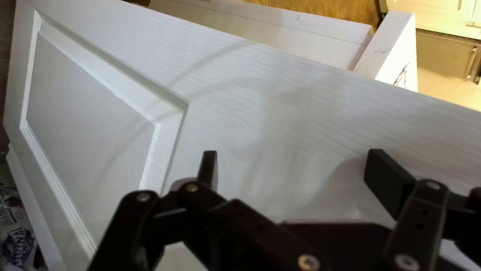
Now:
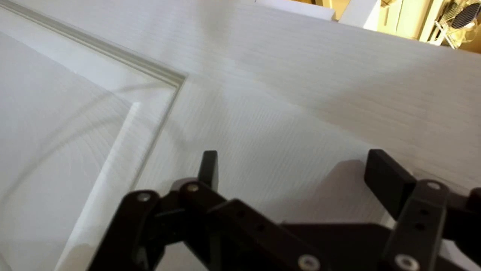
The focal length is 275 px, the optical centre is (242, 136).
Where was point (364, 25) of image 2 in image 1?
[397, 43]
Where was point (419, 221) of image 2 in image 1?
on the gripper
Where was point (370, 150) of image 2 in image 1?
on the gripper
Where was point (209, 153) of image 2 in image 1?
on the gripper
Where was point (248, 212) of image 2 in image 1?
on the gripper
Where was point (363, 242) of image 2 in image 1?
on the gripper
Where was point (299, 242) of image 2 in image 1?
on the gripper
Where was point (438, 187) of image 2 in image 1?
on the gripper
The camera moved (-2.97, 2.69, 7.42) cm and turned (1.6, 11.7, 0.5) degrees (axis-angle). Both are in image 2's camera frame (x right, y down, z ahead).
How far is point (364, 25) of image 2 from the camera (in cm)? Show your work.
Match in image 1: (397, 43)
Lens distortion: small
Without the rotation = (397, 43) rotated by (-1.6, -11.7, -0.5) degrees = (328, 58)
Parallax in x = 328 − 364 = -36 px
Pixels from centre = 328 − 242 = 86 px
Depth = (focal length × move right − pixels from centre × move ahead) / parallax = (275 × (-2.97) − 86 × 7.42) / (-36) = (-816.75 − 638.12) / (-36) = -1454.87 / (-36) = 40.4 cm
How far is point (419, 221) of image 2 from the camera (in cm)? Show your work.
Match in image 1: it moves with the camera, so can't triangulate
Depth ≈ 8.8 cm
